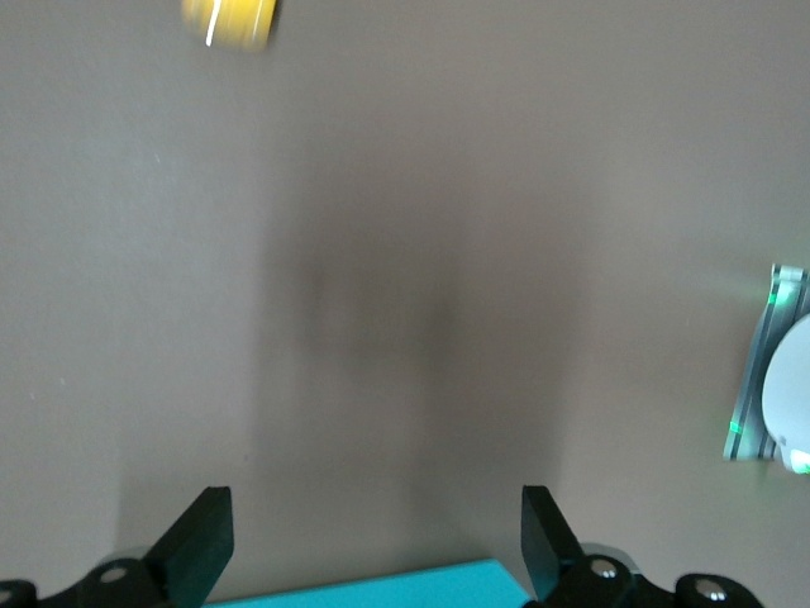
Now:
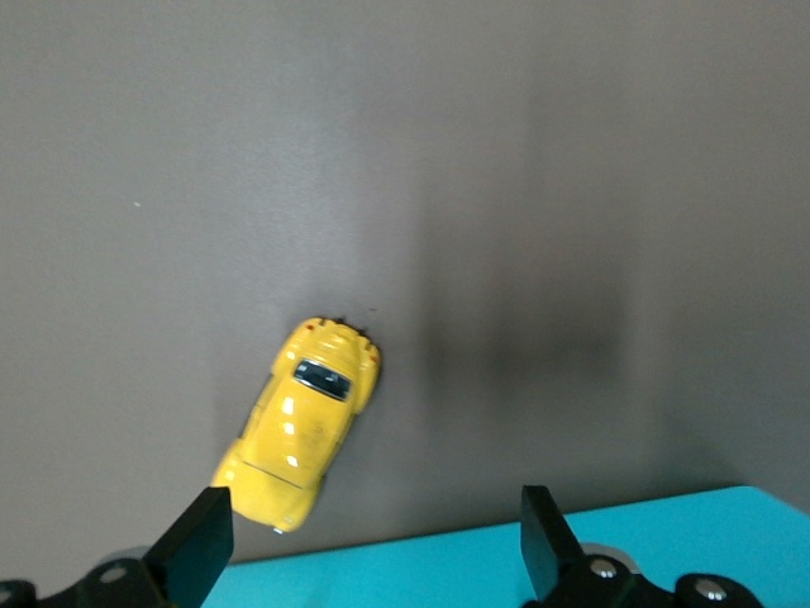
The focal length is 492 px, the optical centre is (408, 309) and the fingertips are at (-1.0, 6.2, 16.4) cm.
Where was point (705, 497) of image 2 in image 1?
[450, 571]
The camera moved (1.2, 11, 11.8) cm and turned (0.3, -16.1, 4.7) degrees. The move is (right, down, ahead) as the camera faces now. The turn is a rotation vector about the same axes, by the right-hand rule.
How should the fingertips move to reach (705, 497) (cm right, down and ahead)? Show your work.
In image 1: (450, 571)
Lens distortion: small
Corrected for the turn = (450, 571) rotated by (-0.3, 16.1, -4.7) degrees = (621, 583)
Disparity in y = 583 - 497 = 86 px
Pixels from centre = 583 - 309 = 274 px
Depth = (focal length * move down - pixels from centre * move ahead) / disparity = (492 * 11 - 274 * 11.8) / 86 = (5412 - 3233.2) / 86 = 2178.8 / 86 = 25.3 cm
Right of the camera ≈ 15.4 cm
Down from the camera ≈ 9.8 cm
Offset = (right, down, depth) - fingertips = (15.4, 9.8, 25.3) - (-1.0, 6.2, 16.4) = (16.4, 3.6, 8.9) cm
If I closed now, would that point be between the fingertips? no
